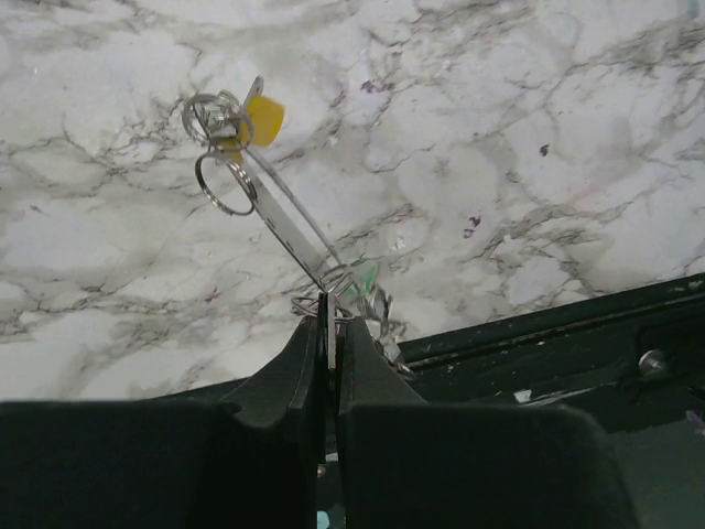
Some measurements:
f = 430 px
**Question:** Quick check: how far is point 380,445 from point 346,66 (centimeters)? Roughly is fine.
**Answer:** Best guess: 32 cm.

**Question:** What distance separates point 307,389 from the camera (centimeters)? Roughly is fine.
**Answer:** I'd estimate 8 cm.

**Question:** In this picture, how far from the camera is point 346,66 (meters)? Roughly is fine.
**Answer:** Estimated at 0.31 m.

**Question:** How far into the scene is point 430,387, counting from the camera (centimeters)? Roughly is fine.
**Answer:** About 39 cm from the camera.

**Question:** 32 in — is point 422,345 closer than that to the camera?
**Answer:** yes

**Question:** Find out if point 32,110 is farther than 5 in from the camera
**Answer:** yes

